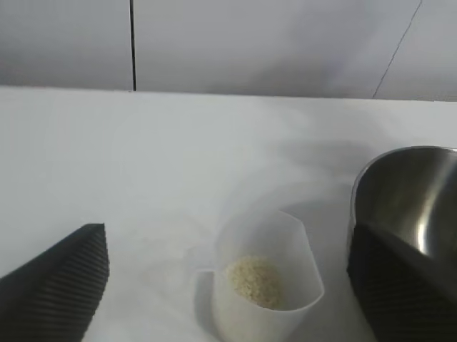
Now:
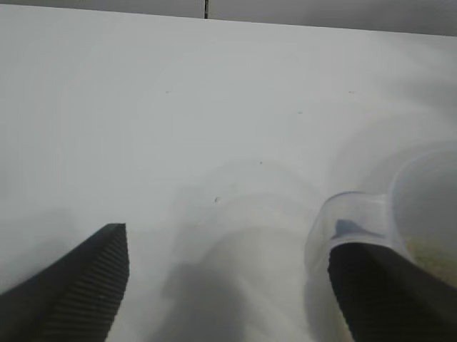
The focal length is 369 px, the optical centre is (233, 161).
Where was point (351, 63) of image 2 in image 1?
[245, 135]
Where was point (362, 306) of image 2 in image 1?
on the gripper
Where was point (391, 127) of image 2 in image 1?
[270, 182]
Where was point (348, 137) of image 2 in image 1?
[241, 193]
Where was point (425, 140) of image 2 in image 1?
[292, 189]
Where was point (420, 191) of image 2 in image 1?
[286, 225]
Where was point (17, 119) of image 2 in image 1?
out of view
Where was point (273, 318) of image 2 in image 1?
[193, 321]
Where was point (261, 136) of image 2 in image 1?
[182, 200]
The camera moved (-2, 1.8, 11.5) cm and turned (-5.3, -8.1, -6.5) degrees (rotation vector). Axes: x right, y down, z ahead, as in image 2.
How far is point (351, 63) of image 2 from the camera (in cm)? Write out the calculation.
Same point in image 1: (245, 135)
Lens distortion: small
Without the rotation = (245, 135) rotated by (5.3, 8.1, 6.5) degrees = (303, 104)
Shift in x = 303 - 351 = -48 px
Pixels from centre = 303 - 233 = 70 px
Depth = (focal length · move right - pixels from centre · move ahead) / shift = (369 · (-2) - 70 · 11.5) / (-48) = (-738 - 805) / (-48) = -1543 / (-48) = 32.1 cm
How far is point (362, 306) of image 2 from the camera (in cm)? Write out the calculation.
Same point in image 1: it moves with the camera, so can't triangulate
Estimated depth ≈ 10.0 cm
